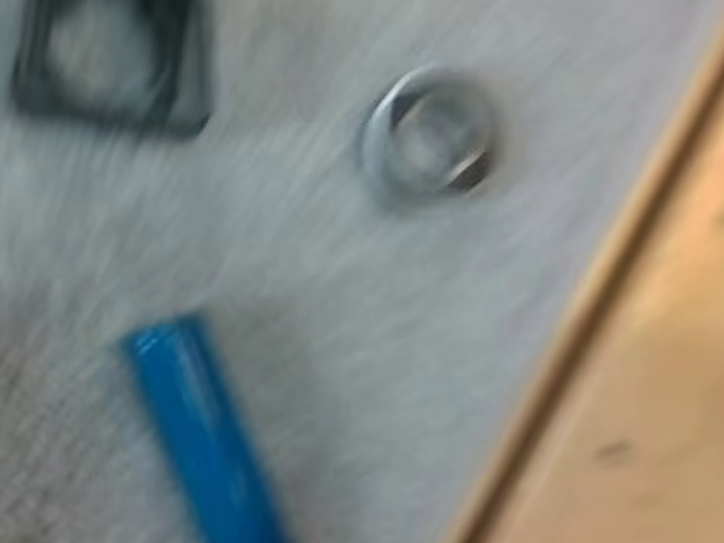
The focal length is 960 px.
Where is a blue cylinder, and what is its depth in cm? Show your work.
Location: (183, 387)
Endpoints: (179, 479), (252, 449)
Apparent size = sqrt((252 - 179)^2 + (479 - 449)^2) = 79 px
True size ≈ 1.7 cm
Distance = focal length * true size / apparent size = 960 * 1.7 / 79 = 20.7 cm
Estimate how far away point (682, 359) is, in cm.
24.3
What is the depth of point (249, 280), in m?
0.22
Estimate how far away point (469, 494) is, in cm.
23.1
